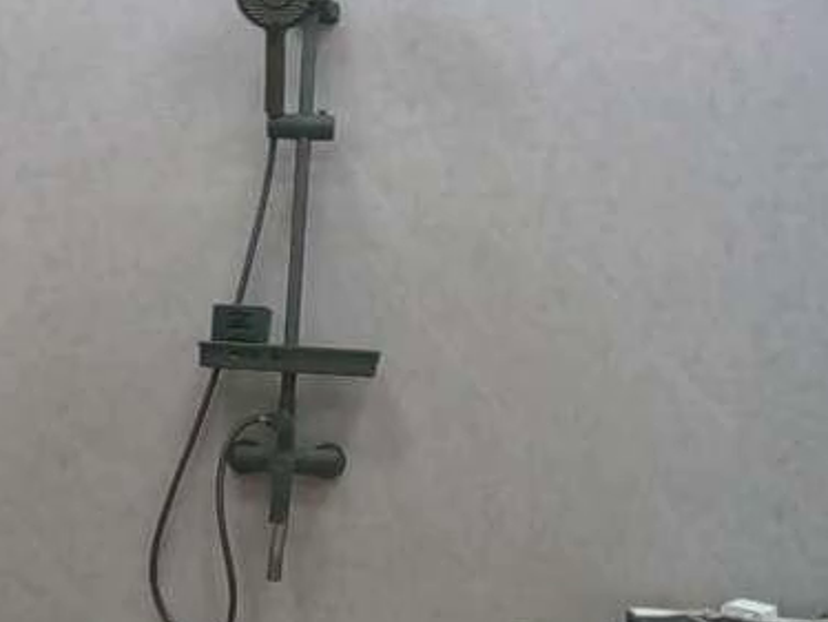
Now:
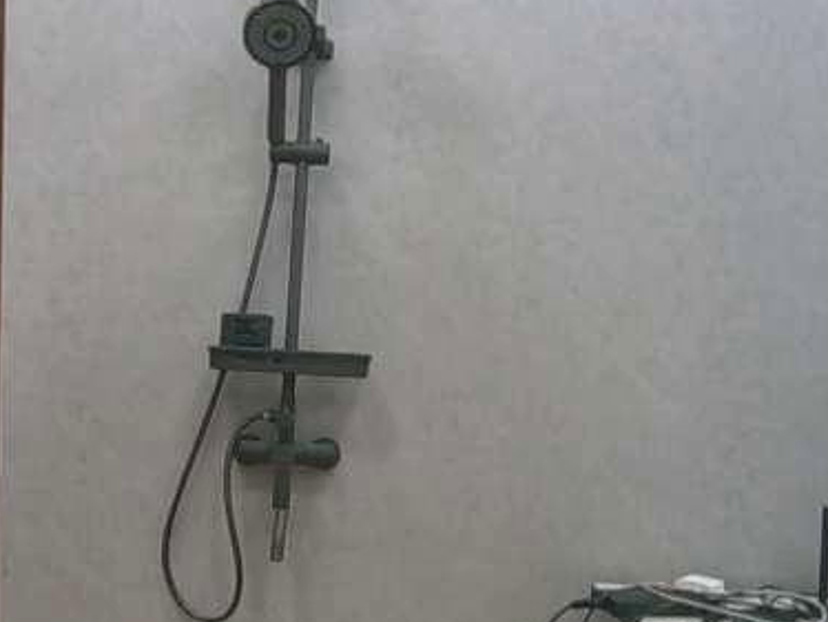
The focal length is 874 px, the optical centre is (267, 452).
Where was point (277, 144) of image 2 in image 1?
[276, 117]
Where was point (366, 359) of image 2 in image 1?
[374, 356]
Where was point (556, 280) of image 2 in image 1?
[588, 268]
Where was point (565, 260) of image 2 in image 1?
[598, 246]
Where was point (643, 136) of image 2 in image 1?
[686, 106]
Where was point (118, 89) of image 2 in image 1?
[102, 59]
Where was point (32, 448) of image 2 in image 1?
[8, 453]
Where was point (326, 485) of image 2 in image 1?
[330, 497]
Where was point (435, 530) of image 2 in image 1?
[451, 546]
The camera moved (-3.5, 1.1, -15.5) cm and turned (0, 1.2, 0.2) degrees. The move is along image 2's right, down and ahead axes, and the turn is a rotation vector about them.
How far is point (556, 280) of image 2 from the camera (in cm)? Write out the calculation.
Match in image 1: (588, 268)
Lens distortion: small
With the camera's turn undone = (588, 268) rotated by (0, -1.2, -0.2) degrees = (567, 268)
Parallax in y = 268 - 280 = -12 px
Pixels from centre = 268 - 452 = -184 px
Depth = (focal length * move down - pixels from centre * move ahead) / parallax = (874 * 1.1 - (-184) * (-15.5)) / (-12) = (961.4 - 2852) / (-12) = -1890.6 / (-12) = 157.5 cm
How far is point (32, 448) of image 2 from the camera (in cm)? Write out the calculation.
Match in image 1: (8, 453)
Lens distortion: small
With the camera's turn undone = (8, 453) rotated by (0, -1.2, -0.2) degrees = (-12, 454)
Parallax in x = -12 - 32 = -44 px
Pixels from centre = -12 - 267 = -279 px
Depth = (focal length * move right - pixels from centre * move ahead) / parallax = (874 * (-3.5) - (-279) * (-15.5)) / (-44) = (-3059 - 4324.5) / (-44) = -7383.5 / (-44) = 167.8 cm
